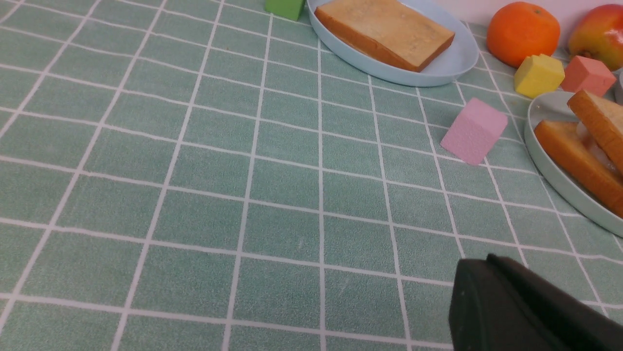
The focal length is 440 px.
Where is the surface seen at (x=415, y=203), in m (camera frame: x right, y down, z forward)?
(0.068, 0.015, 0.297)

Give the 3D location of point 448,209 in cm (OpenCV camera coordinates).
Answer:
(9.2, 1.9, 30.1)

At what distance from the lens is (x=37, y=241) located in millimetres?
207

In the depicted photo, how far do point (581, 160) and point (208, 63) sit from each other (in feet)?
1.013

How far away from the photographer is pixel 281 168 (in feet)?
0.931

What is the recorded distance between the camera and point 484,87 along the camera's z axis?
0.443m

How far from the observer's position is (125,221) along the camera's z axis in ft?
0.745

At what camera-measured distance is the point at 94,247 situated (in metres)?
0.212

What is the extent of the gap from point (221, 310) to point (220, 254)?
1.24 inches

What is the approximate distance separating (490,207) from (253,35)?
24.4 centimetres

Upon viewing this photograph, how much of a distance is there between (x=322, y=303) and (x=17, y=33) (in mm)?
278

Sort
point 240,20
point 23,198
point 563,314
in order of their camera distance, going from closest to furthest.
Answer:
1. point 563,314
2. point 23,198
3. point 240,20

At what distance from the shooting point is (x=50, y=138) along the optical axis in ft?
0.823

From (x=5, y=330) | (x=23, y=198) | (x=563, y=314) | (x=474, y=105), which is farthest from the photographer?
(x=474, y=105)

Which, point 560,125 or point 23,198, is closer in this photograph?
point 23,198

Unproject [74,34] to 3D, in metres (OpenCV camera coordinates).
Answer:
(-0.174, -0.106, 0.321)

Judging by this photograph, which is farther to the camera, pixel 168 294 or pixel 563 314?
pixel 168 294

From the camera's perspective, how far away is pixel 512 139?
1.275 ft

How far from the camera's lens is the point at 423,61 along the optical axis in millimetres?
405

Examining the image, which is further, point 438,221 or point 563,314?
point 438,221

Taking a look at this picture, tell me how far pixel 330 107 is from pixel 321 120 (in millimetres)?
20

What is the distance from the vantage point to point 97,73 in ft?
0.980

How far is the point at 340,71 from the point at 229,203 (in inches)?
7.44
